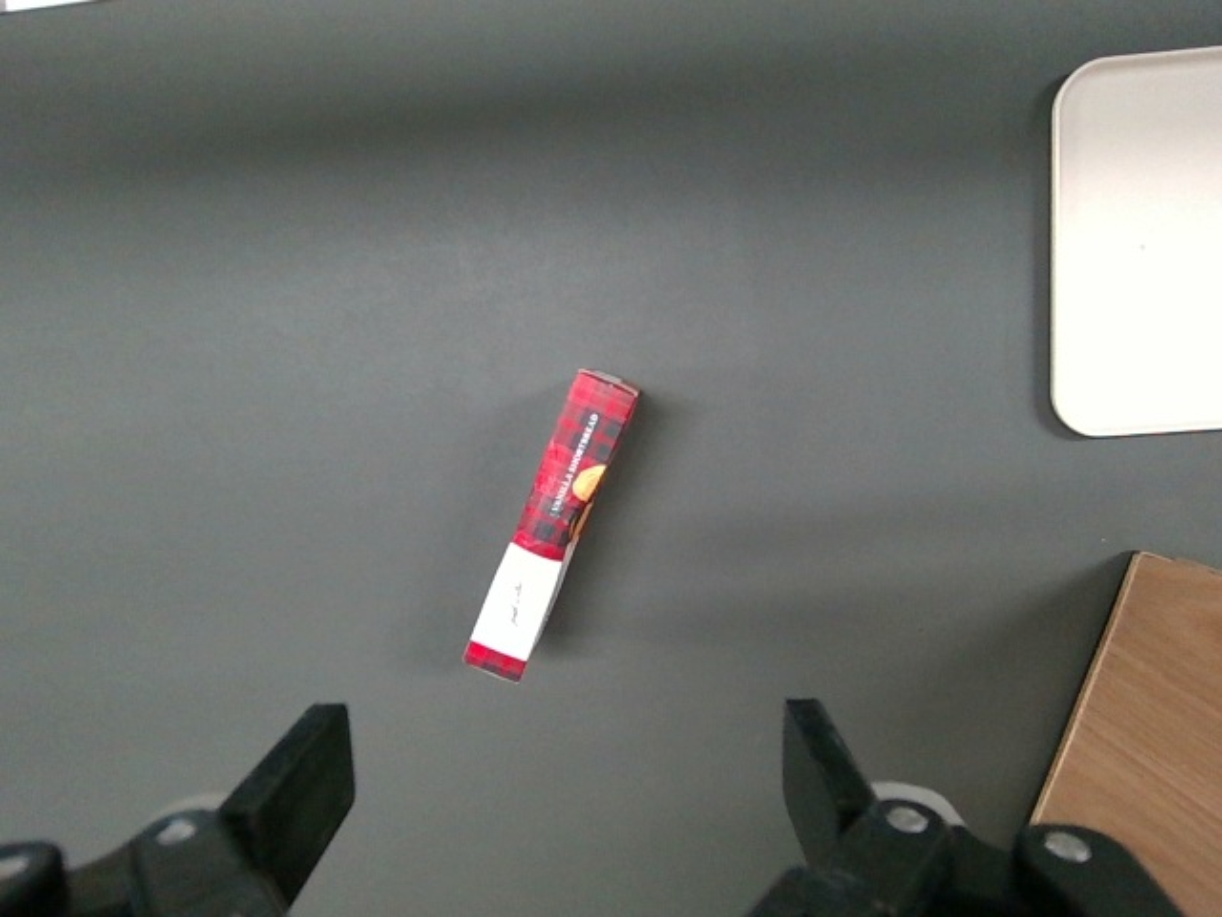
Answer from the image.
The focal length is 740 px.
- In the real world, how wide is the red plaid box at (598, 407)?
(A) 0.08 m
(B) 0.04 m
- B
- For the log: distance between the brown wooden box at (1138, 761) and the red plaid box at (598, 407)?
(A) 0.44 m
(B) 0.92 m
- A
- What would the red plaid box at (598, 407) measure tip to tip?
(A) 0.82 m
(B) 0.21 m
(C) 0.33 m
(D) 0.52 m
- B
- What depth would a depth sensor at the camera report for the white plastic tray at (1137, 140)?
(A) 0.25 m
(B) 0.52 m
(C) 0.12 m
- B
